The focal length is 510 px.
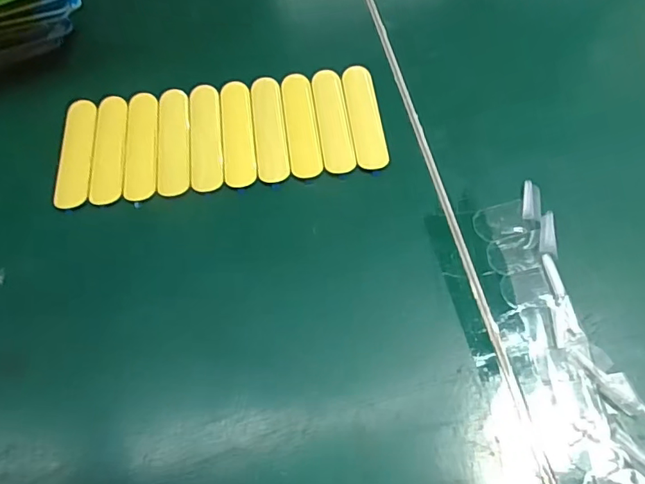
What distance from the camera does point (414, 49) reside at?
267 mm

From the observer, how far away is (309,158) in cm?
23.9

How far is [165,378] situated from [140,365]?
0.012 meters

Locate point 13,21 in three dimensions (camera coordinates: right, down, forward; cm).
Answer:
(-14.4, -10.3, 23.8)

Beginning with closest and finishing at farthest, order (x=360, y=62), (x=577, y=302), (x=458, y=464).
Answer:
(x=458, y=464), (x=577, y=302), (x=360, y=62)

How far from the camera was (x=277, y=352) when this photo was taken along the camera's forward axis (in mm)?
203

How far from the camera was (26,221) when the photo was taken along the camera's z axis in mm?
235

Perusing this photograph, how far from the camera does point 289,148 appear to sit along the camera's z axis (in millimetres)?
242

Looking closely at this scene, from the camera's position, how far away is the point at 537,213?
0.722ft

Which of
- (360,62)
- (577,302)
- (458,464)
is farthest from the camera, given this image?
(360,62)

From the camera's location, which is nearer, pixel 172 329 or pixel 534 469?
pixel 534 469

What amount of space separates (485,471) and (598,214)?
11.9cm

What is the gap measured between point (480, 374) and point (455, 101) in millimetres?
133

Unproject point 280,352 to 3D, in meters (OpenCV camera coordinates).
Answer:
(-0.017, 0.044, 0.203)

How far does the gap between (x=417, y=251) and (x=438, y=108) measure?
7.8cm

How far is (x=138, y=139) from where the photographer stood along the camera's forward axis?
0.821 ft

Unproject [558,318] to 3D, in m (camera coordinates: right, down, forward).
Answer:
(0.093, 0.030, 0.200)

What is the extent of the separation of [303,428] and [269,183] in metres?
0.107

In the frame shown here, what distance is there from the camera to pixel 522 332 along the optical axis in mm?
199

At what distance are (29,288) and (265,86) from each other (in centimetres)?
14.4

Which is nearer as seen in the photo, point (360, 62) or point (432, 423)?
point (432, 423)

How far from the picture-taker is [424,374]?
0.642ft
